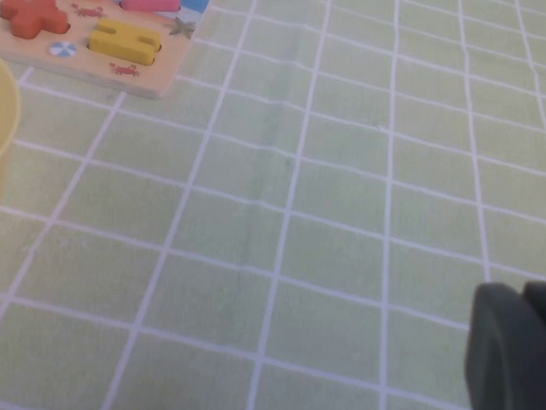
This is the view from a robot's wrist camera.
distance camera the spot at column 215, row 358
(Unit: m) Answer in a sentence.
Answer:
It's about 0.248 metres away.
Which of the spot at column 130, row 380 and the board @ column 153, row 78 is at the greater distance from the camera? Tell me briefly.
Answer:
The board @ column 153, row 78.
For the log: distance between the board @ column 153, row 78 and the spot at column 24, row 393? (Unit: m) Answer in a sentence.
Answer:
I'd say 0.190 metres.
